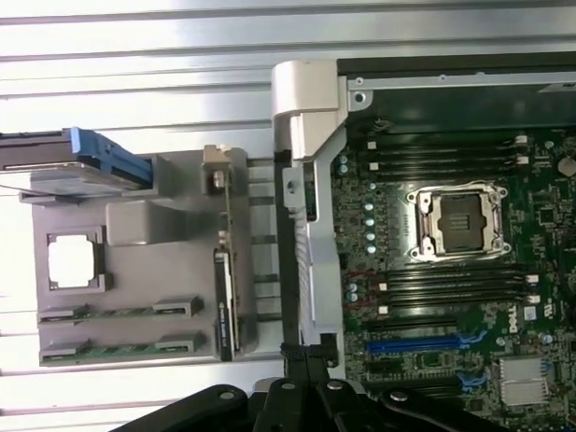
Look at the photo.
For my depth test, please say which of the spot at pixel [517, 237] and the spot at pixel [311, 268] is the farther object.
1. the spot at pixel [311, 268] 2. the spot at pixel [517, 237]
2

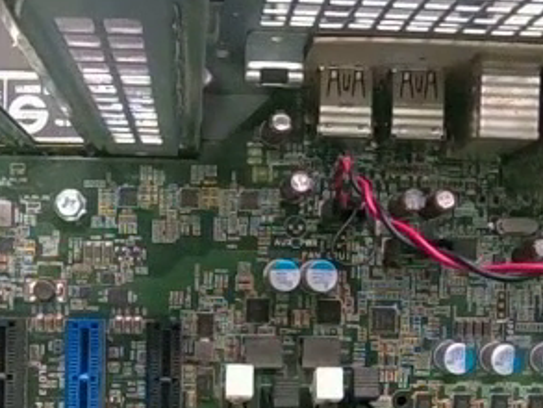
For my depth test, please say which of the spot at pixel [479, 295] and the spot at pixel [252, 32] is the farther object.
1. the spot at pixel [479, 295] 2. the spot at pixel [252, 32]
1

